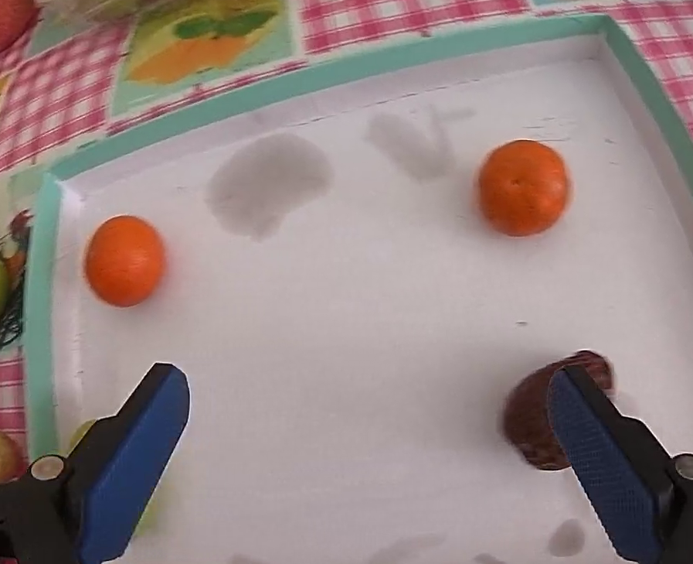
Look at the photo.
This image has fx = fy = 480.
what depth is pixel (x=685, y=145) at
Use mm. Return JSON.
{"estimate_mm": 150}
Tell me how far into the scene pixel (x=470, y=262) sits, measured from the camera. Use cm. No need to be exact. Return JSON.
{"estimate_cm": 18}
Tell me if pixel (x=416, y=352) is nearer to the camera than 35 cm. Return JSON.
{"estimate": true}
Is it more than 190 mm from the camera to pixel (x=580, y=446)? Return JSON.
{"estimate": false}
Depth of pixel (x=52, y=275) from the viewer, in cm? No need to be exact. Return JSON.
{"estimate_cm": 20}
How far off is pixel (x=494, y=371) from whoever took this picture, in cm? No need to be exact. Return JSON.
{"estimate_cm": 17}
